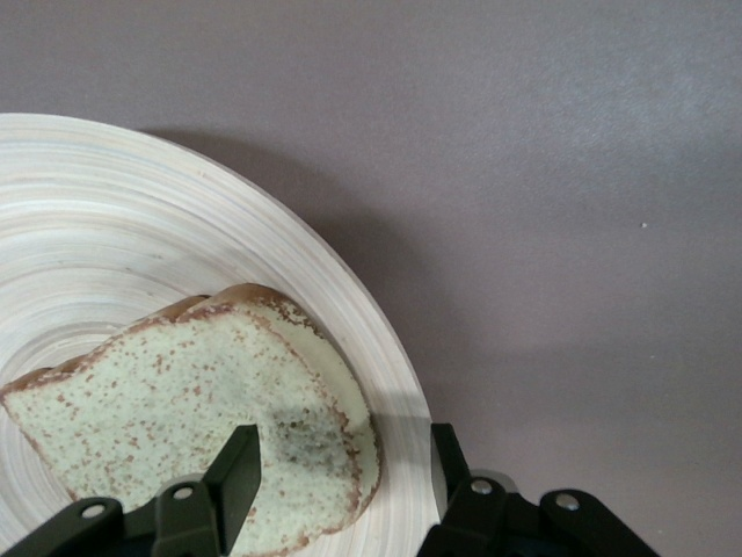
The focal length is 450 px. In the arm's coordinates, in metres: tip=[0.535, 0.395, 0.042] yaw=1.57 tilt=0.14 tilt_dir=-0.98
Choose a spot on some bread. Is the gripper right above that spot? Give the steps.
Bread: pixel (135, 414)
Spot straight below the gripper: (344, 443)
Gap right in the picture ≈ -0.079 m
Gap up in the picture ≈ 0.009 m
Picture right, in the arm's axes = (cos(yaw), sin(yaw)) = (cos(1.57), sin(1.57)) = (0.001, 1.000)
Picture up, in the arm's axes = (-sin(yaw), cos(yaw)) = (-1.000, 0.001)
Move = gap right · picture right + gap up · picture up = -0.079 · (0.001, 1.000) + 0.009 · (-1.000, 0.001) = (-0.009, -0.079) m
Goal = tip + move = (0.535, 0.395) + (-0.009, -0.079) = (0.526, 0.316) m
Distance to move = √((-0.009)² + (-0.079)²) = 0.080 m
Lined up (within 0.02 m)? 0.080 ≥ 0.02, so no
